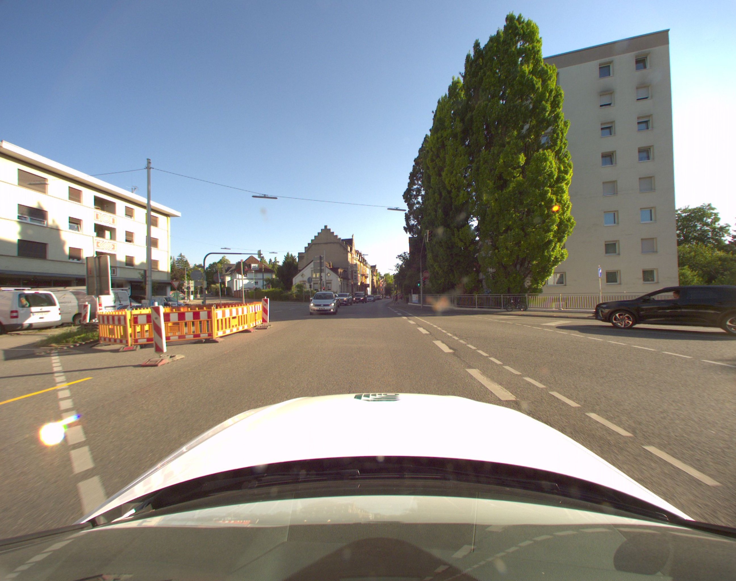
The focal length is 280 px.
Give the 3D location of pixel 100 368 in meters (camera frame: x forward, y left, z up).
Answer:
(5.90, 5.84, -1.68)

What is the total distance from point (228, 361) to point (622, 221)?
33.3 m

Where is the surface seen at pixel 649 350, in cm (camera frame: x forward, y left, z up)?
(632, -634, -140)

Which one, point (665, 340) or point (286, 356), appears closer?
point (286, 356)

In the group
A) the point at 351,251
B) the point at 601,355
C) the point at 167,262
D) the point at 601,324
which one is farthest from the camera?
the point at 351,251

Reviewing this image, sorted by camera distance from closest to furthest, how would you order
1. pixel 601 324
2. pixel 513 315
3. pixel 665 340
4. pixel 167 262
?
pixel 665 340, pixel 601 324, pixel 513 315, pixel 167 262

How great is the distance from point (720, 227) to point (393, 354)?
8612cm

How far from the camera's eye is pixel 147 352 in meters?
7.69

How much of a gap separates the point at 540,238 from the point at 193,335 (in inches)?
786

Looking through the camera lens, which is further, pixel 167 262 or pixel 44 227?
pixel 167 262

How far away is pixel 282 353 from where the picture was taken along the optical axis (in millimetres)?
6657

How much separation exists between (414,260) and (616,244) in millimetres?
33330

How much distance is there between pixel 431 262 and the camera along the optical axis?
26.2 metres

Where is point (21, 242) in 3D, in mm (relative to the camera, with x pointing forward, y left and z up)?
(21880, 27932, 3669)

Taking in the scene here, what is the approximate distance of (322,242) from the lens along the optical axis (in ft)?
248

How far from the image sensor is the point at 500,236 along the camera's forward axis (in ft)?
66.9

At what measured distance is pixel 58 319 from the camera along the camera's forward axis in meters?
12.0

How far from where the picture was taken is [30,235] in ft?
73.2

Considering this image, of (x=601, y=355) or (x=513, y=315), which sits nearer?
(x=601, y=355)

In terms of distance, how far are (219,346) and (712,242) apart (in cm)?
9122

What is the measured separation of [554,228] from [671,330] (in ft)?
33.5

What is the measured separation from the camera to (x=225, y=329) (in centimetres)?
936

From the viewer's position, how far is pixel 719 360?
5349 mm
